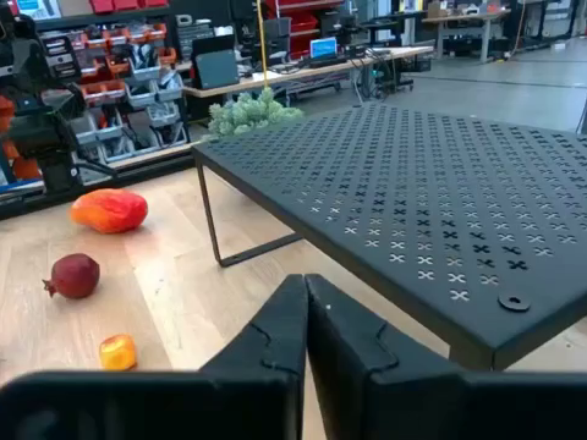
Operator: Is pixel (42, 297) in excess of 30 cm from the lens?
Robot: Yes.
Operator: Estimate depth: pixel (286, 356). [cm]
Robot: 6.2 cm.
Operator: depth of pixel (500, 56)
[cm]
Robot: 603.6 cm.
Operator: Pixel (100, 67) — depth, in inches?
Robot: 82.2 in.
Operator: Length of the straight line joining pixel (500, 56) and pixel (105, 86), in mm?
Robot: 5889 mm.
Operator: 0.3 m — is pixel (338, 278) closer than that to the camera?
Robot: No.
